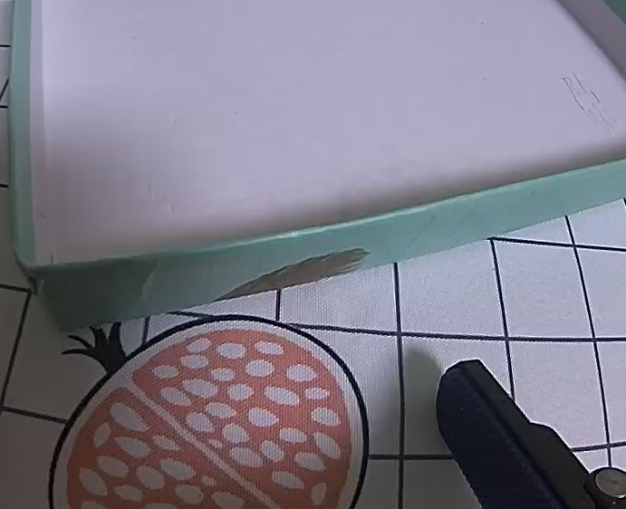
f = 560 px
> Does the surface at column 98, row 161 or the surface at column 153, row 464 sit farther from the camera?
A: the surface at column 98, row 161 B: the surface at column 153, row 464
A
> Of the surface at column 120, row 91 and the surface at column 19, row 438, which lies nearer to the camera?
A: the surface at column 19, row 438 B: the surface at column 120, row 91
A
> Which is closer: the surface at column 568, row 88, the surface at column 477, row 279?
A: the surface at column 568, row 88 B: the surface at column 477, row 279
B
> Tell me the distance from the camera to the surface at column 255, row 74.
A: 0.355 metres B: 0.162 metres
B
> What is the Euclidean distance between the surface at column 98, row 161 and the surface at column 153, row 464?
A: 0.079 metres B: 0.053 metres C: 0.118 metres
A
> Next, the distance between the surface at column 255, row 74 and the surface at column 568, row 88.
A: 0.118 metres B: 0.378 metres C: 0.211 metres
A
